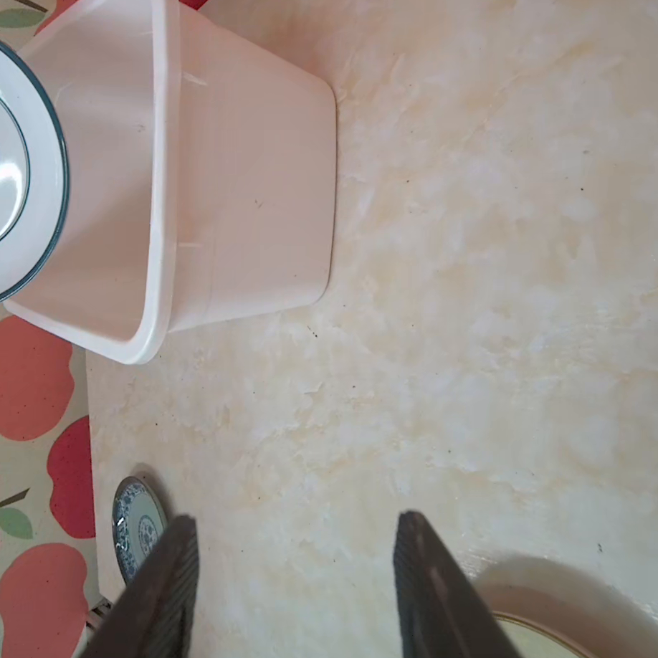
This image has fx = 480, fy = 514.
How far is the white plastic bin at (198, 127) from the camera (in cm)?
26.4
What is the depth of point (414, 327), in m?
0.35
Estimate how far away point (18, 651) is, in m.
0.71
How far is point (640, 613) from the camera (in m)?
0.26
